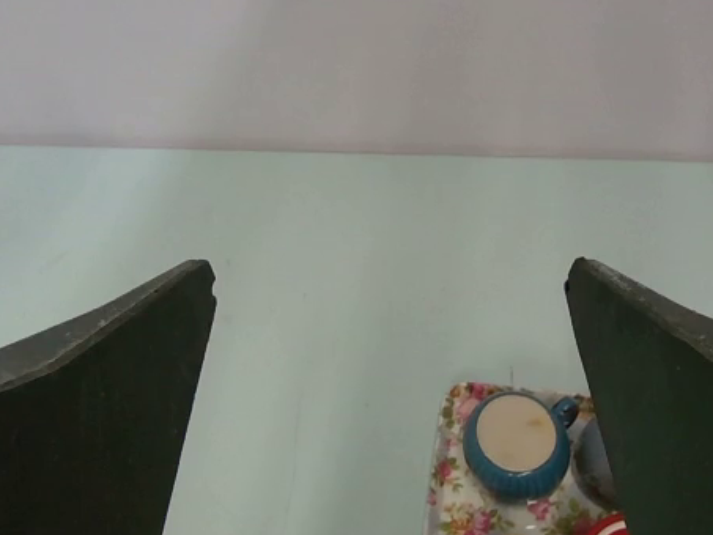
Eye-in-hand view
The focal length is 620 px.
Should the operator aim the camera further right or left to push the blue mug out of the frame sooner?
left

Does dragging the blue mug leftward take it away from the middle of the image?
no

